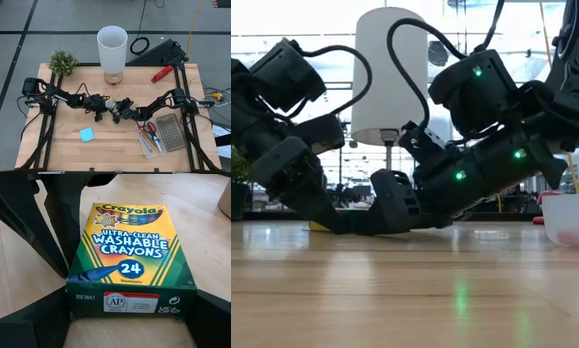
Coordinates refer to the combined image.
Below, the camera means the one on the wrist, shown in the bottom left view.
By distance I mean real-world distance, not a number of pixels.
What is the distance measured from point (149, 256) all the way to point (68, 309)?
5.9cm

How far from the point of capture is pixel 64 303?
0.084 metres

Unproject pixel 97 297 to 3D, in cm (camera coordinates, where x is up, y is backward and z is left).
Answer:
(-2.0, -8.7, 1.0)

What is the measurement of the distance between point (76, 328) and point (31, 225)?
0.232 ft

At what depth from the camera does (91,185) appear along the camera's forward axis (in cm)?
17.7

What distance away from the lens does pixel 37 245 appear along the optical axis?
0.107 meters

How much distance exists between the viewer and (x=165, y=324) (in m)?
0.095

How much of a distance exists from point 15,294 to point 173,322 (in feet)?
0.350

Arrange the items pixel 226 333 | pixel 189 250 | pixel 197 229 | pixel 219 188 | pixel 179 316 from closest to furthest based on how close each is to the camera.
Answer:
pixel 226 333
pixel 179 316
pixel 189 250
pixel 197 229
pixel 219 188

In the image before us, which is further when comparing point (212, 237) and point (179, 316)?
point (212, 237)

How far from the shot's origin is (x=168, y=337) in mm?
89

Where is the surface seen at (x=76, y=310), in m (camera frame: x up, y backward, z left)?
(-0.029, -0.092, 0.023)

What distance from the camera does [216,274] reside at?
0.125 meters

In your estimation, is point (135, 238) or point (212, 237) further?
point (212, 237)

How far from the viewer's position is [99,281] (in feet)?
0.270

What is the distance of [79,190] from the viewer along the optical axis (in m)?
0.116

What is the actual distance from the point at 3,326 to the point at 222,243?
0.179 metres
